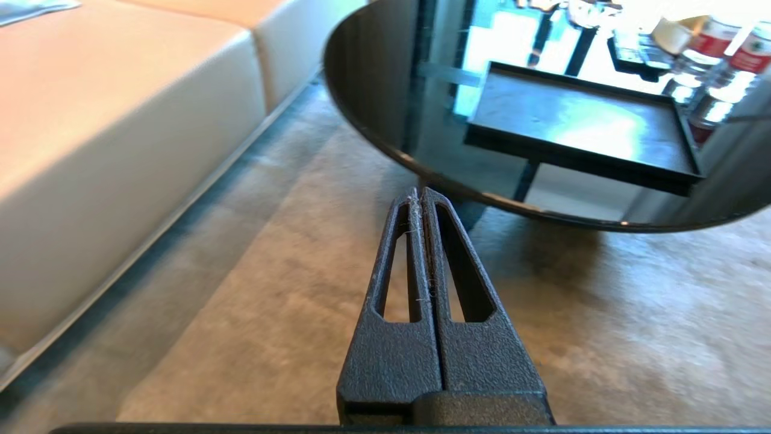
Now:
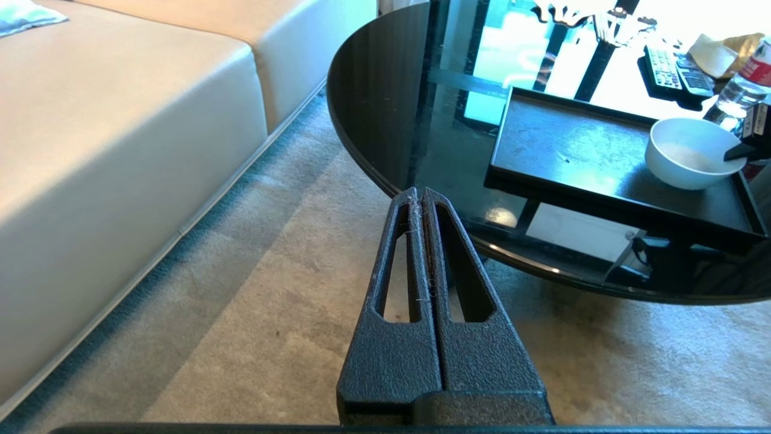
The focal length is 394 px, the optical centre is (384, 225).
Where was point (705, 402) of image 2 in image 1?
[668, 346]
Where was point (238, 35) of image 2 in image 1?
[237, 21]
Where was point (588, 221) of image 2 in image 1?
[553, 168]
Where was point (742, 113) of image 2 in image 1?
[696, 83]
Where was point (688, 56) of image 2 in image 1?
[650, 36]
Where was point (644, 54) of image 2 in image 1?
[612, 35]
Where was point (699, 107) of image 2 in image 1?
[656, 78]
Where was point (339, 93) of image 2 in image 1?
[334, 69]
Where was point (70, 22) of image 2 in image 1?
[81, 8]
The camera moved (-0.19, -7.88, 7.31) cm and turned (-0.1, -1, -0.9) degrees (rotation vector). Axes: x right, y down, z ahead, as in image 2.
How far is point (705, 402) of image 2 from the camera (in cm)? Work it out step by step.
In image 1: (668, 346)
Lens distortion: small
Without the rotation = (668, 346) rotated by (0.1, 1, 0.9) degrees = (676, 351)
Parallax in y = 351 - 402 = -51 px
Pixels from centre = 351 - 225 = 126 px
Depth = (focal length * move down - pixels from centre * move ahead) / parallax = (394 * (-7.88) - 126 * 7.31) / (-51) = (-3104.72 - 921.06) / (-51) = -4025.78 / (-51) = 78.9 cm
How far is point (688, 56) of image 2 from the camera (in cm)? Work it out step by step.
In image 1: (650, 36)
Lens distortion: small
Without the rotation = (650, 36) rotated by (0.1, 1, 0.9) degrees = (663, 37)
Parallax in x = 663 - 688 = -25 px
Pixels from centre = 663 - 384 = 279 px
Depth = (focal length * move right - pixels from centre * move ahead) / parallax = (394 * (-0.19) - 279 * 7.31) / (-25) = (-74.86 - 2039.49) / (-25) = -2114.35 / (-25) = 84.6 cm
